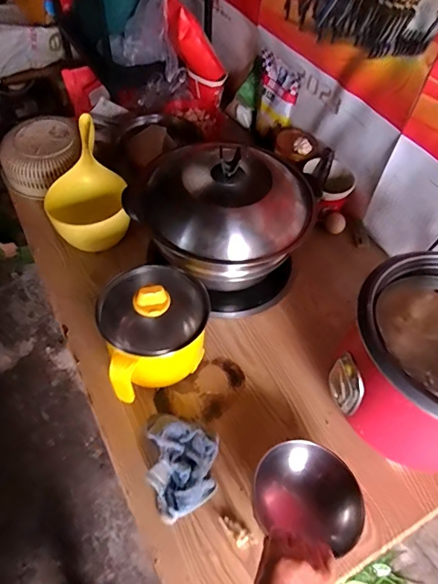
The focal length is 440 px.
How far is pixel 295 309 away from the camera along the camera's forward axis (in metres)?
0.845

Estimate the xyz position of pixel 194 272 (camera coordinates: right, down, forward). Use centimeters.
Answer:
(-4.4, -3.5, 77.5)

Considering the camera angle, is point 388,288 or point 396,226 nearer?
point 388,288

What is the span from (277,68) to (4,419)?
1280mm

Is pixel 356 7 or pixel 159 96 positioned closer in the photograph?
pixel 356 7

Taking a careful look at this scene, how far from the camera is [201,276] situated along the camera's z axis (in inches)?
30.89

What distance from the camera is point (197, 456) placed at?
632 millimetres

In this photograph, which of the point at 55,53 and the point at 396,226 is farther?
the point at 55,53

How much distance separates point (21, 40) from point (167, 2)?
604 mm

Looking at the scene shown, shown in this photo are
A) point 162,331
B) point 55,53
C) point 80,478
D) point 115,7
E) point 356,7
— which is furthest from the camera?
point 55,53

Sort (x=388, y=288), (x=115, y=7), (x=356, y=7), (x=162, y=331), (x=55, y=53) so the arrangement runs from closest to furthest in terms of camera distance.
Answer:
1. (x=388, y=288)
2. (x=162, y=331)
3. (x=356, y=7)
4. (x=115, y=7)
5. (x=55, y=53)

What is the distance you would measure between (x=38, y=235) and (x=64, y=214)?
74 mm

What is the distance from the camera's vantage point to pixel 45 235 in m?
0.916

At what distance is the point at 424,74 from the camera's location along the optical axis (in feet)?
2.388

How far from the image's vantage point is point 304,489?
595mm

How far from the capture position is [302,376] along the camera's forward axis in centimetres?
76.1

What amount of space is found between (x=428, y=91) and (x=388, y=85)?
9.2 cm

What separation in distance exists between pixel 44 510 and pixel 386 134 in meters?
1.276

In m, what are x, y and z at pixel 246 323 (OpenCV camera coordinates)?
(0.053, 0.060, 0.831)

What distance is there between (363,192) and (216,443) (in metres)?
0.613

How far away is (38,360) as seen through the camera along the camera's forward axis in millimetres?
1505

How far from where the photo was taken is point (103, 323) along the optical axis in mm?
735

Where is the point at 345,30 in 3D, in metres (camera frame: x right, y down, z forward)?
(0.245, -0.509, 0.845)
